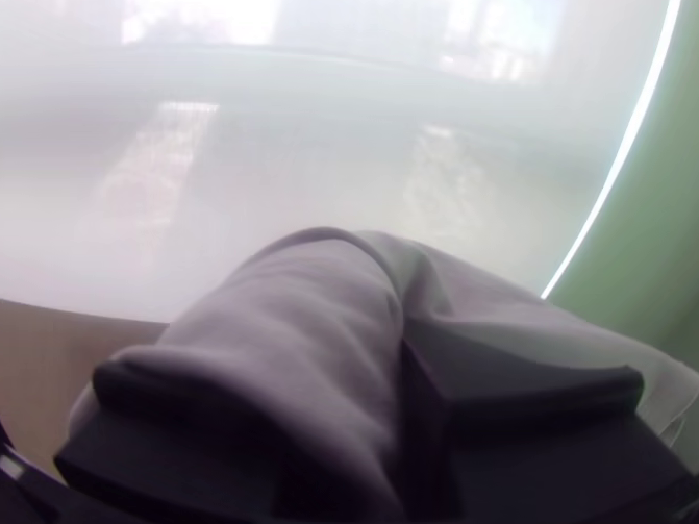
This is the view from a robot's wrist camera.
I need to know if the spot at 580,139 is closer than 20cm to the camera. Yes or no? No.
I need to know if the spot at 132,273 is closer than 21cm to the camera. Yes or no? No.
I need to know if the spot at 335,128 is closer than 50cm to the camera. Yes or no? Yes.
